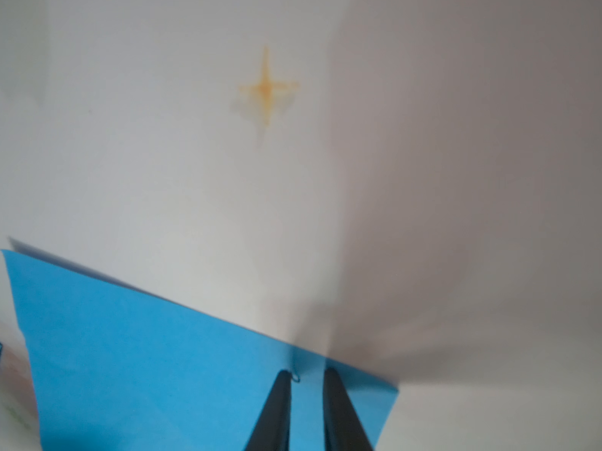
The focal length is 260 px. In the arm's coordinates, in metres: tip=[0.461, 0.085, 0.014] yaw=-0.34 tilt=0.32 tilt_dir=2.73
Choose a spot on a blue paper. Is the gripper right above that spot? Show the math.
Blue paper: pixel (151, 375)
Going straight down, the gripper lands at: (313, 365)
Gap right in the image ~ -0.089 m
Gap up in the image ~ -0.038 m
Image right, in the arm's axes = (cos(yaw), sin(yaw)) = (cos(-0.34), sin(-0.34)) = (0.943, -0.333)
Image up, in the arm's axes = (-sin(yaw), cos(yaw)) = (0.333, 0.943)
Move = gap right * image right + gap up * image up = -0.089 * (0.943, -0.333) + (-0.038) * (0.333, 0.943) = (-0.097, -0.006) m
New position = tip + move = (0.461, 0.085) + (-0.097, -0.006) = (0.364, 0.079) m
Distance to move = sqrt((-0.097)**2 + (-0.006)**2) = 0.097 m
Lined up (within 0.02 m)? 0.097 >= 0.02, so no
